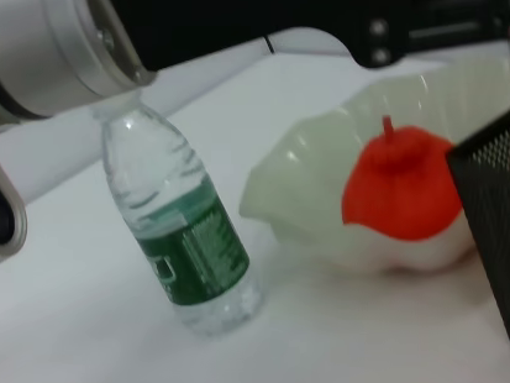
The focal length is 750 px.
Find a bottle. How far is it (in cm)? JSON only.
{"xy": [162, 189], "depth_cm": 44.1}
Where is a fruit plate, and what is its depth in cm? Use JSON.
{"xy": [294, 189], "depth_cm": 54.4}
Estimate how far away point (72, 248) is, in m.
0.708
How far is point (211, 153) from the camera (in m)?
0.764
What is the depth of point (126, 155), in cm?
44.0
